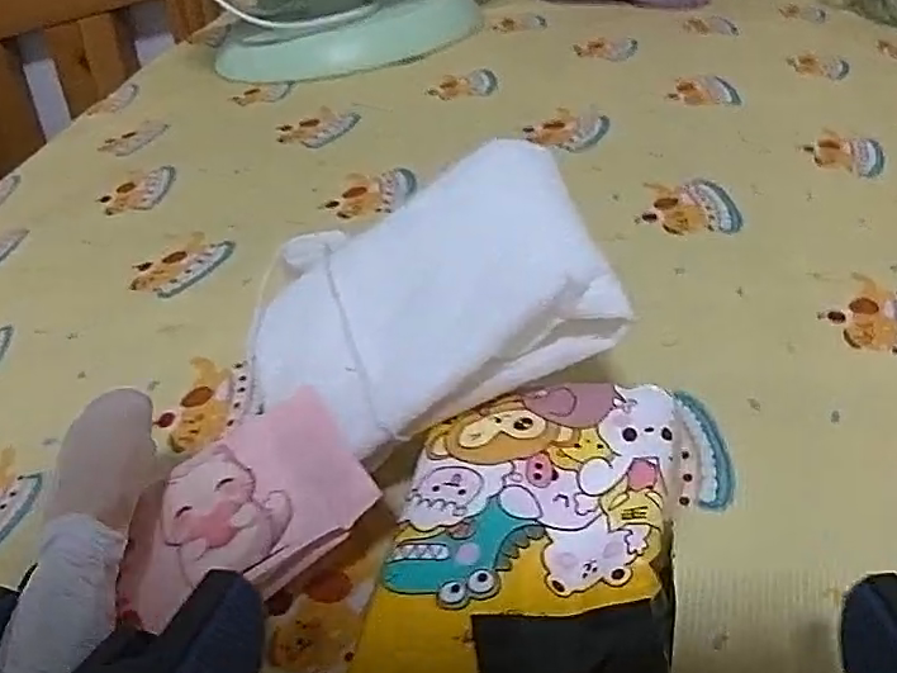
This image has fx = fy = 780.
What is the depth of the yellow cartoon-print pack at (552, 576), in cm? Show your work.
Real size: about 5.0 cm
Opposite edges: (379, 570), (673, 581)
Size in pixels = sqrt((673 - 379)^2 + (581 - 570)^2) = 294 px
Distance from the camera = focal length * real size / size in pixels = 780 * 5.0 / 294 = 13.3 cm
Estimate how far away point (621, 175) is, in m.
0.284
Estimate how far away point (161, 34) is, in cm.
61.9
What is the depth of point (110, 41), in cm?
60.7
